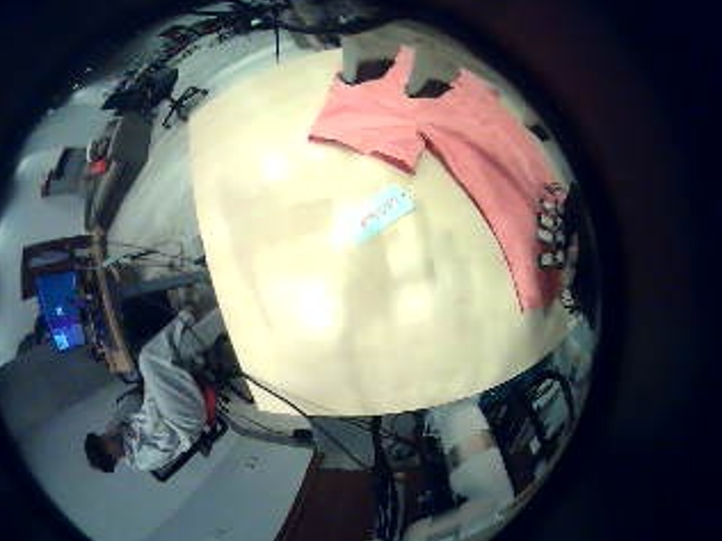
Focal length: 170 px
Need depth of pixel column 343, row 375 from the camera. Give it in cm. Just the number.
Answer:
24.9
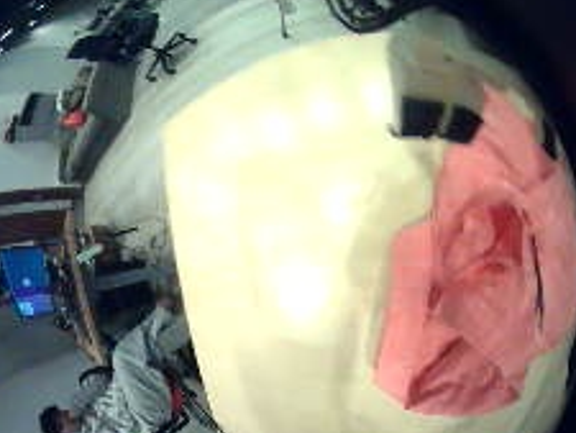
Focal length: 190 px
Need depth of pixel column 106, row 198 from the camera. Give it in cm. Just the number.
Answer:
201.9
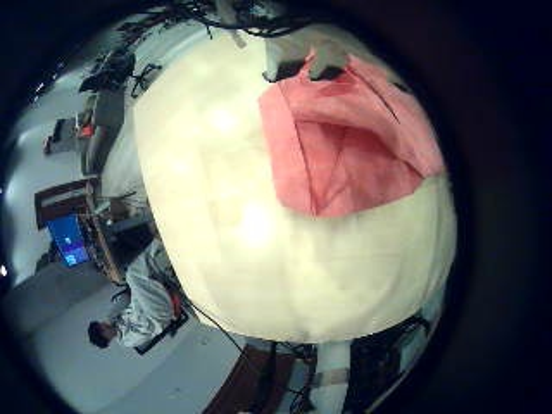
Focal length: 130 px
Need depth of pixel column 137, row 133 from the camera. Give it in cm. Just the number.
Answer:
26.7
